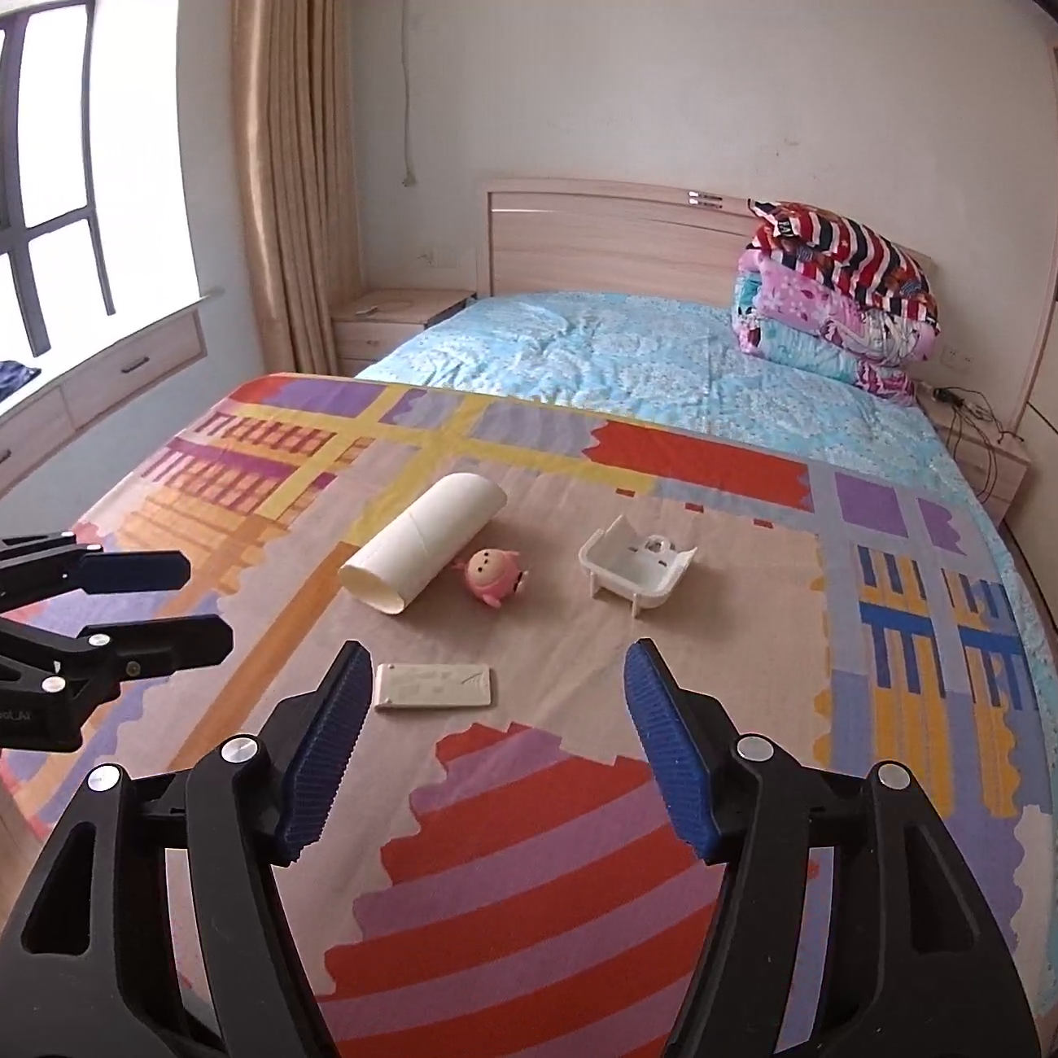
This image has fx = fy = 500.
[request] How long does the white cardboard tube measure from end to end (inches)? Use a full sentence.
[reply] Physically, the white cardboard tube is about 4.1 in in length.
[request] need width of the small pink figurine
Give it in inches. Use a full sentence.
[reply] The width of the small pink figurine is 1.3 in.
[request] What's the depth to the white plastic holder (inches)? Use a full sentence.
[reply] The z-distance from the camera to the white plastic holder is 11.4 in.
